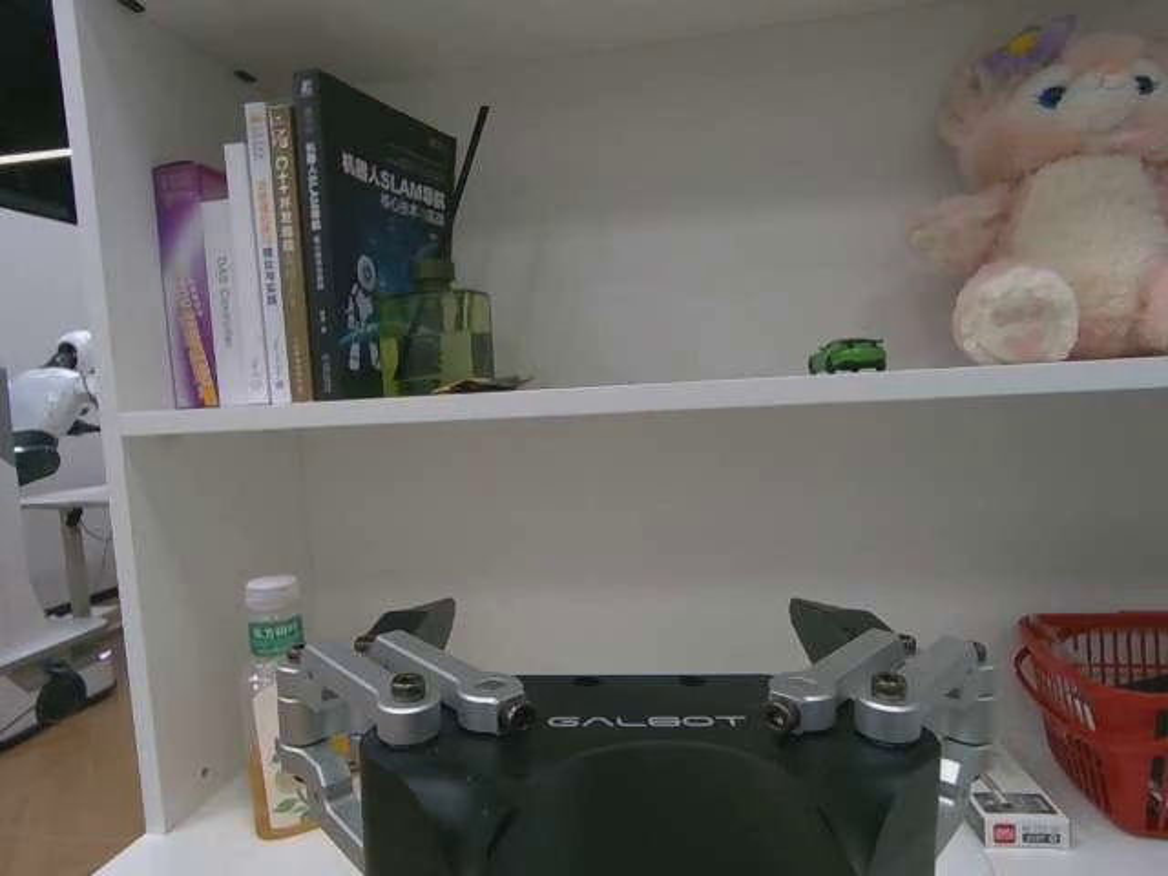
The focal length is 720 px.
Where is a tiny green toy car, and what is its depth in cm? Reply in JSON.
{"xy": [849, 354], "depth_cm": 49.0}
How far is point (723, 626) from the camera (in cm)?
72.3
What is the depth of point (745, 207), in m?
0.679
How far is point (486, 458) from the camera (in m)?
0.752
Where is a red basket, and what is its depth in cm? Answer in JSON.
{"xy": [1077, 683], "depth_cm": 52.4}
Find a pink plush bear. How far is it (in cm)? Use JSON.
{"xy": [1055, 119], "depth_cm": 53.1}
